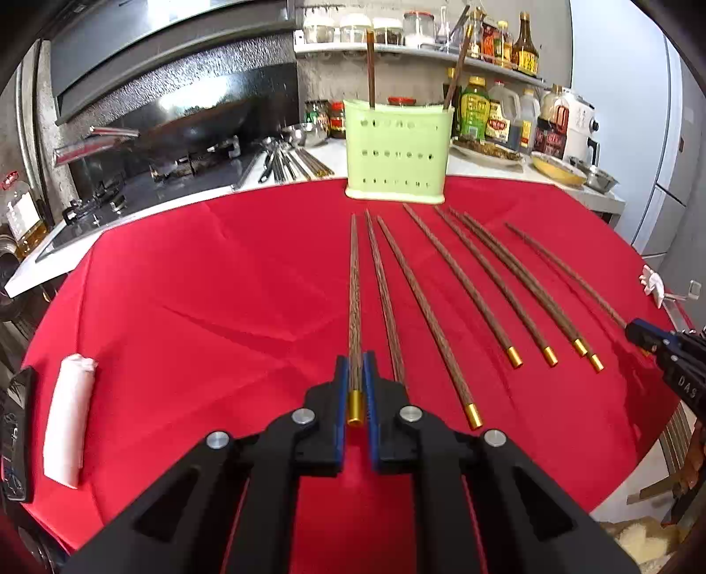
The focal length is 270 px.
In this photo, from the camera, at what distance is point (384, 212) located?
0.327 metres

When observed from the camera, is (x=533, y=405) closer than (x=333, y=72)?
Yes

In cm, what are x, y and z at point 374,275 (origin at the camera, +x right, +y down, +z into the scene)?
(2.0, -2.0, 24.0)

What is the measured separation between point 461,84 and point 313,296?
878 millimetres

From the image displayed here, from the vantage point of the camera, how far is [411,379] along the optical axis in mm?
166

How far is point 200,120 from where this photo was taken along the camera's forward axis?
37.9cm

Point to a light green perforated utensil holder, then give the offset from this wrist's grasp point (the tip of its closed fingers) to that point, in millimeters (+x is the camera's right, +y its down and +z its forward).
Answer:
(396, 154), offset (58, -219, 184)

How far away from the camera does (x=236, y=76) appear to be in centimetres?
53.9

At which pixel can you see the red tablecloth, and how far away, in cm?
[199, 287], 23.3 cm

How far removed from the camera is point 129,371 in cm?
16.2

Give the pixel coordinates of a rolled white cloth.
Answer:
(69,419)

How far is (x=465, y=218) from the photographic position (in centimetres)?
31.9

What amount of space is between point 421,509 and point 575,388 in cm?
18.4

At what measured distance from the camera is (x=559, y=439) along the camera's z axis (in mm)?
121

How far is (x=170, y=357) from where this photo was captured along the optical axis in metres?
0.176

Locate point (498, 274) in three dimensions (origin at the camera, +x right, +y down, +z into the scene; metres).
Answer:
(0.139, -0.022, 0.232)

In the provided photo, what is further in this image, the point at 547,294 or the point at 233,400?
the point at 547,294

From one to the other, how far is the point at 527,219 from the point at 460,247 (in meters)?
0.168

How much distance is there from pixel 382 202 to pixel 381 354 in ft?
0.772

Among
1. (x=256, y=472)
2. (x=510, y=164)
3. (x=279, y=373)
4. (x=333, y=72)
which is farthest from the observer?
(x=333, y=72)
